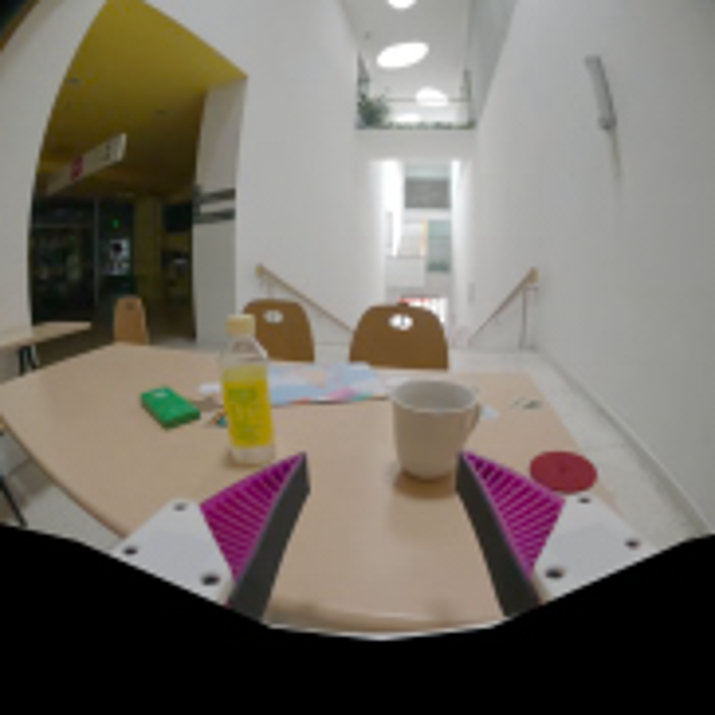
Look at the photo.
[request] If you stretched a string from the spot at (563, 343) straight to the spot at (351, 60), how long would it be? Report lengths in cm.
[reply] ~727 cm
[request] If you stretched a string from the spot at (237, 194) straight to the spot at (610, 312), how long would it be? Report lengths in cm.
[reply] ~373 cm
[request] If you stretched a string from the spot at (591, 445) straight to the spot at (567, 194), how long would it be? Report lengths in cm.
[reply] ~220 cm
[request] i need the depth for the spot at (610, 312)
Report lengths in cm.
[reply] ~189 cm
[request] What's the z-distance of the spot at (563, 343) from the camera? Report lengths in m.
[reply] ~2.81 m
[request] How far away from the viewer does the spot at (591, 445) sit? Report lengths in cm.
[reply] ~164 cm
